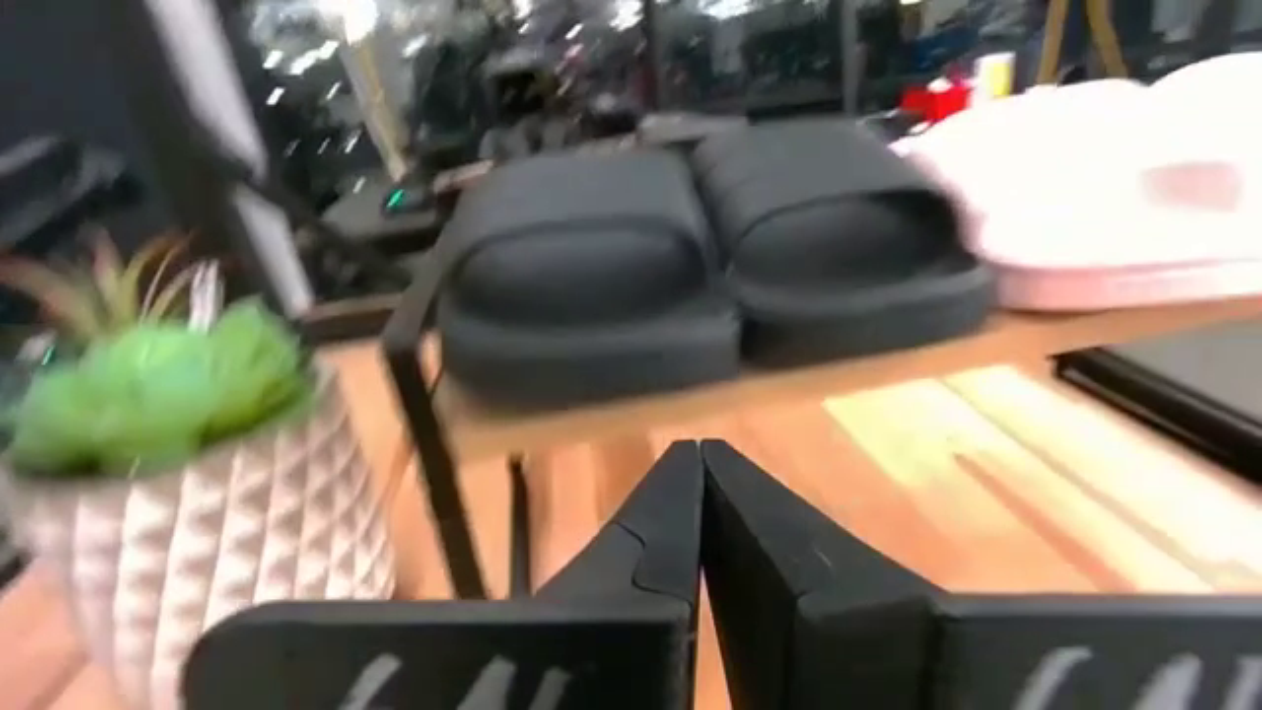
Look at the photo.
Is a finger opening of 21 centimetres wide enough for the black slide near (856,277)? Answer yes or no. yes
Is the black slide near (856,277) to the right of the pink slide near (1101,170) or to the left of it, in the image? left
Take the pink slide near (1101,170) as the reference point: in the frame, is the black slide near (856,277) up or down from it? down
